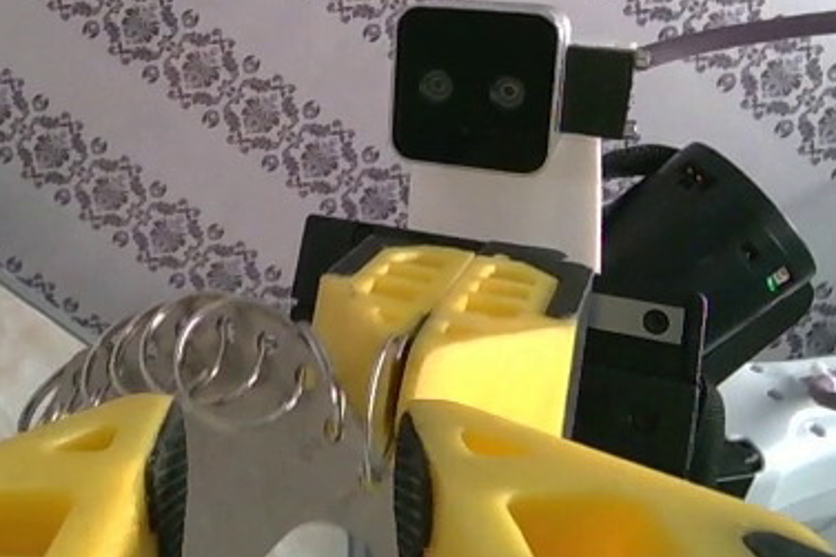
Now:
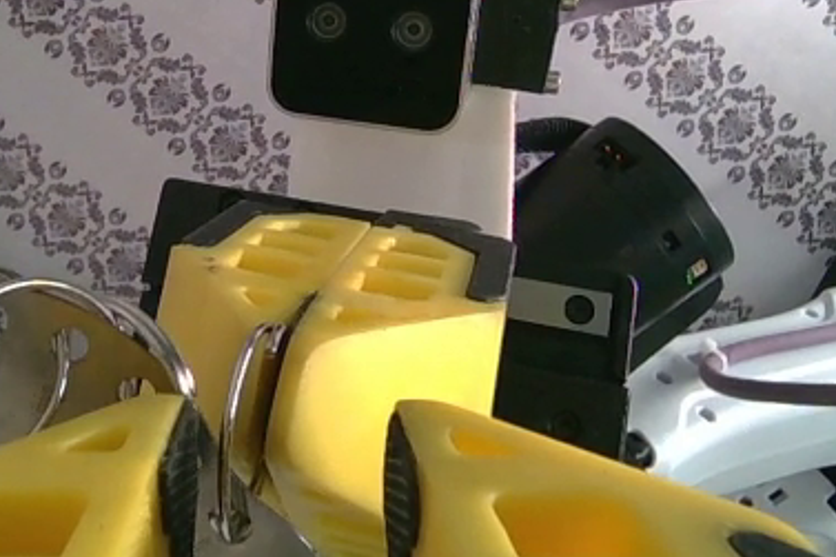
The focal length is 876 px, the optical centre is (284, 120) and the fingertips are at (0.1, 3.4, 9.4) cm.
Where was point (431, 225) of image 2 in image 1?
[524, 253]
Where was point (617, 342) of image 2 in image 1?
[690, 349]
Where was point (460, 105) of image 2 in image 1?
[549, 152]
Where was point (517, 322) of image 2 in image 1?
[601, 332]
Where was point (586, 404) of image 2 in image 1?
[661, 402]
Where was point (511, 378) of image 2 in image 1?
[594, 378]
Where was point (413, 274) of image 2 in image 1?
[506, 296]
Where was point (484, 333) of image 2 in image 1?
[557, 345]
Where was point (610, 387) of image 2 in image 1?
[683, 387]
